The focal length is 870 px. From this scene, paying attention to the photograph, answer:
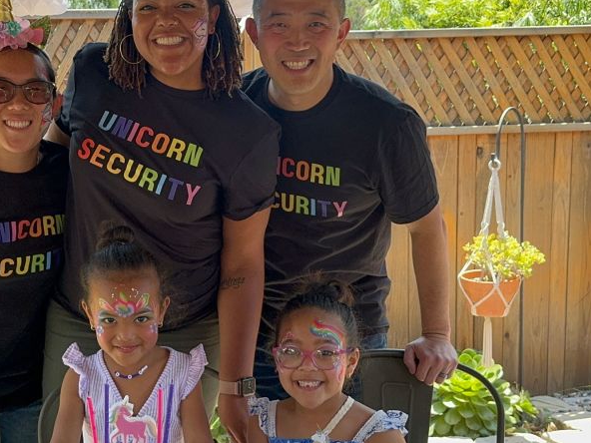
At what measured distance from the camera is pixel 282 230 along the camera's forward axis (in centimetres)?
211

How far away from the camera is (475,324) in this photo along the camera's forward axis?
15.1 ft

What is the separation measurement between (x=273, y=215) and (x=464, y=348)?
275 centimetres

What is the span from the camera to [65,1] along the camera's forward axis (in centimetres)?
309

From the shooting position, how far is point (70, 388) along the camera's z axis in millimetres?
1767

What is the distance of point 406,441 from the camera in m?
2.08

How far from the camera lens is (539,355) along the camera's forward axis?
4.72 meters

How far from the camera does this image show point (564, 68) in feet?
15.0

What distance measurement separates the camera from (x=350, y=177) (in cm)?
207

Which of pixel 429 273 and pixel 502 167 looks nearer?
pixel 429 273

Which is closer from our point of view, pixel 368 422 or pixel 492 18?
pixel 368 422

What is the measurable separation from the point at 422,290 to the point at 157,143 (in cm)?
76

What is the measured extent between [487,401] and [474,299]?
48 centimetres

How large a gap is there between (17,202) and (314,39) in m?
0.78

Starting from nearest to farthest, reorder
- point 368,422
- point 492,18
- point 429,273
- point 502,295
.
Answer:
1. point 368,422
2. point 429,273
3. point 502,295
4. point 492,18

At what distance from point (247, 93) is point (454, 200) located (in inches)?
96.7

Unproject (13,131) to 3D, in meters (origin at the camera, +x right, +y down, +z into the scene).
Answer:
(-0.62, -0.20, 1.86)

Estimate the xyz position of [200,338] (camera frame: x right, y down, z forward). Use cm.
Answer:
(-23, 28, 207)

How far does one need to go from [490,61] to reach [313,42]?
2.67 m

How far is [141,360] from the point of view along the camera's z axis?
1.81m

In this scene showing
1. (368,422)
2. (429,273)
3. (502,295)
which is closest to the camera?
(368,422)

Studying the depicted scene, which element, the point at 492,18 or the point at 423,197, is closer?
the point at 423,197

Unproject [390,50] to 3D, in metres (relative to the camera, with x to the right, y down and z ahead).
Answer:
(0.47, -0.85, 4.36)
